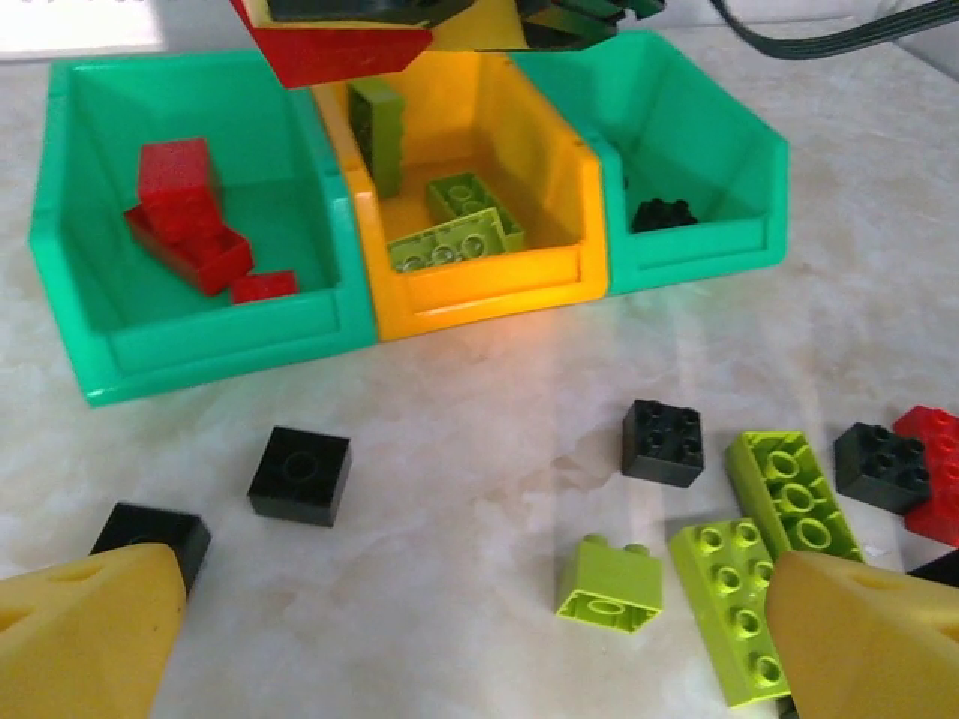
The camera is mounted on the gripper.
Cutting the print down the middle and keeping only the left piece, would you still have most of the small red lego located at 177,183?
yes
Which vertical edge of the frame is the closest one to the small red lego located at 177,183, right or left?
left
